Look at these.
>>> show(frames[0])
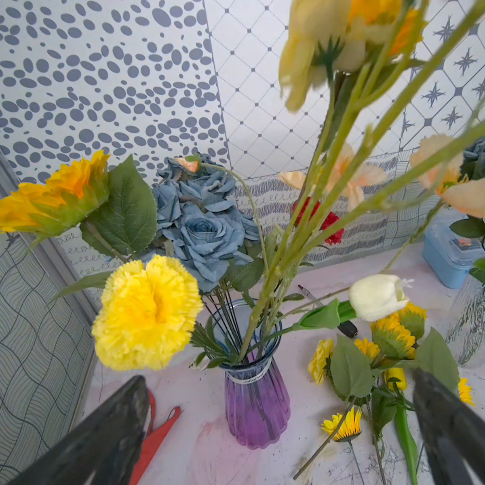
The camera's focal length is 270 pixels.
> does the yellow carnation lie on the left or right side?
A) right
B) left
A
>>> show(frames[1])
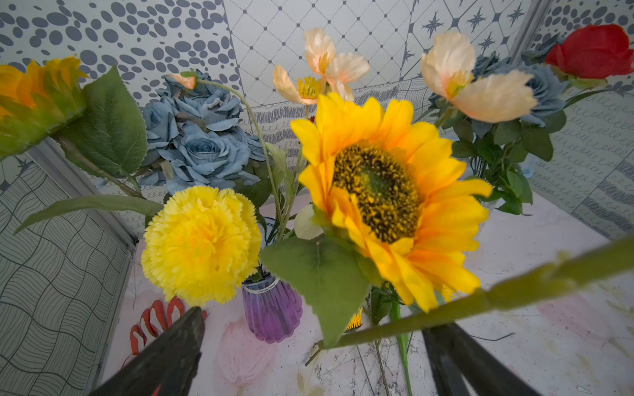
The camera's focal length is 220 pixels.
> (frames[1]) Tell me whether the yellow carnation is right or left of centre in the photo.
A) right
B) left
B
